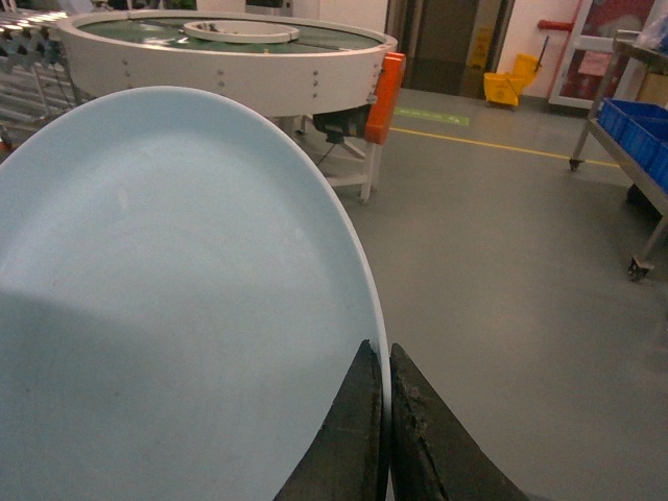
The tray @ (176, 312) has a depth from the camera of 13.3 centimetres.
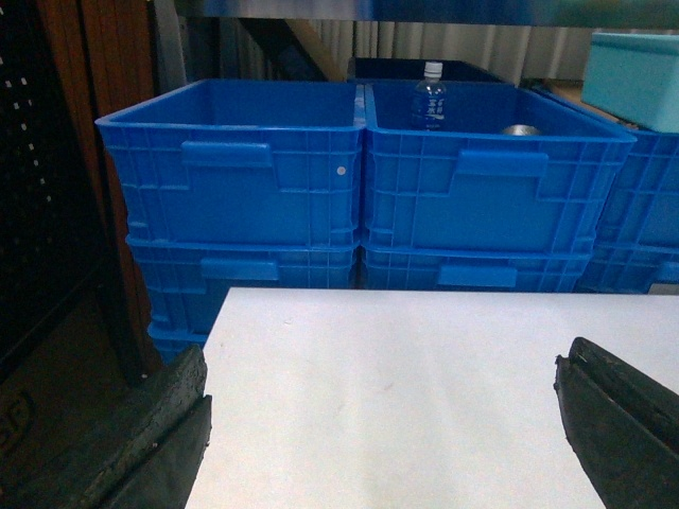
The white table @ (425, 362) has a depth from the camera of 46.8 centimetres.
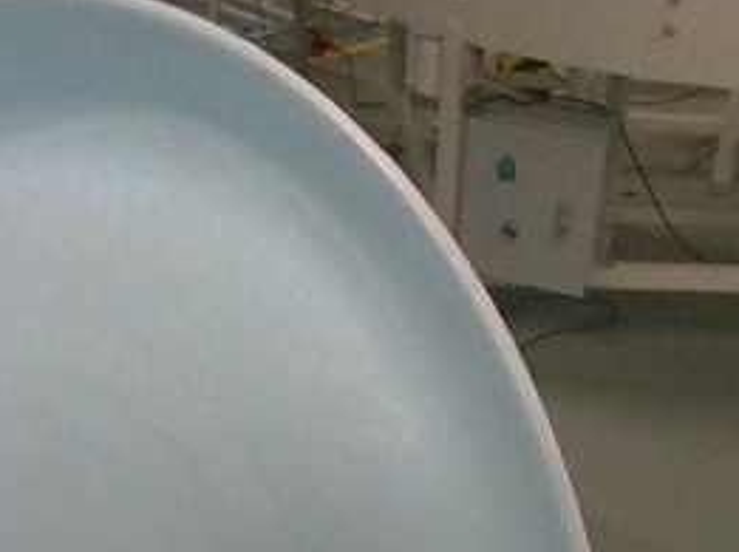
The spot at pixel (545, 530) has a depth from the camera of 9.7 centimetres.
